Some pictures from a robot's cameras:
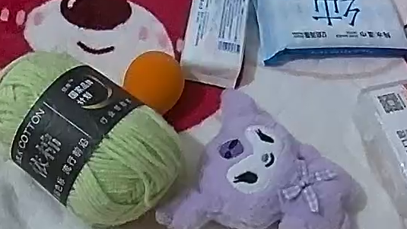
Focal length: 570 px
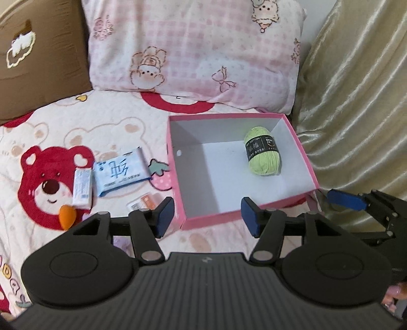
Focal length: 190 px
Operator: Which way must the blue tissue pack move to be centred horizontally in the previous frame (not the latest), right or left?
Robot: left
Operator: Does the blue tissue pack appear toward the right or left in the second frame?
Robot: left
